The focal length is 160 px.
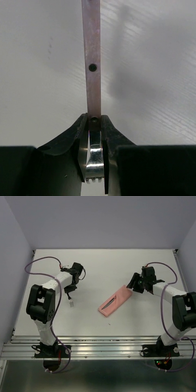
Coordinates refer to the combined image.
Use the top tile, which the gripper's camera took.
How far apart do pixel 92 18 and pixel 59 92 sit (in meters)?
0.12

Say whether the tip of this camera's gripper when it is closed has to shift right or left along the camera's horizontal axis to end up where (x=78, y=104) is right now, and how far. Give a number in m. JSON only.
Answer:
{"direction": "left", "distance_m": 0.021}

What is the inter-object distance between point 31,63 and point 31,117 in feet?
0.26

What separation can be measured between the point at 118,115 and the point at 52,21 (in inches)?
5.05

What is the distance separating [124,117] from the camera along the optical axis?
0.19 m

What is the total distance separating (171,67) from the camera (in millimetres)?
155

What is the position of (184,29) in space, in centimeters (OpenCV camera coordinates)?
(7.7, -6.2, 14.2)

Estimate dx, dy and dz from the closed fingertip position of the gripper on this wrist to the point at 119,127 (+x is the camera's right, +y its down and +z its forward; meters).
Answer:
(0.029, 0.018, 0.045)

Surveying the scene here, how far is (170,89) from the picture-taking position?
162 mm

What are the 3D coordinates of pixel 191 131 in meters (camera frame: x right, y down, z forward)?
(0.101, 0.036, 0.170)

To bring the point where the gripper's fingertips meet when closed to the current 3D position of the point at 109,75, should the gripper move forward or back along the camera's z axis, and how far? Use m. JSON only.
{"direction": "forward", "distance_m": 0.027}

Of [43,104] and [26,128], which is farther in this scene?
[26,128]

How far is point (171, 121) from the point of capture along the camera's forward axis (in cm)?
17.3

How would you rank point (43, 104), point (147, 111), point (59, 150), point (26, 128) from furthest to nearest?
point (26, 128) → point (43, 104) → point (147, 111) → point (59, 150)

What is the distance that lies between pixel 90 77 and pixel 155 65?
0.08m

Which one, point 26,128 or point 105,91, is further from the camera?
point 26,128

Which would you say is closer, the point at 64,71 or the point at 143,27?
the point at 143,27

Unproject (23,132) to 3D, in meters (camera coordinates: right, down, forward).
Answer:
(-0.115, 0.054, 0.248)

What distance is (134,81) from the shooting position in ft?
0.56

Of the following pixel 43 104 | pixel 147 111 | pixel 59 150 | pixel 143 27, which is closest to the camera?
pixel 59 150

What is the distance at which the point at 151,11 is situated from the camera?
0.475 ft

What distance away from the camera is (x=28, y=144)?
9.99 inches

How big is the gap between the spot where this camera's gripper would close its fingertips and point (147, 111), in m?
0.07

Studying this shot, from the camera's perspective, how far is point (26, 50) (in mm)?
197

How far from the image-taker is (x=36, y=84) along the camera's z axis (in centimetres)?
21.0

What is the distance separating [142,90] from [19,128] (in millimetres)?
194

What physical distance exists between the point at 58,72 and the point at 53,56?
0.02 meters
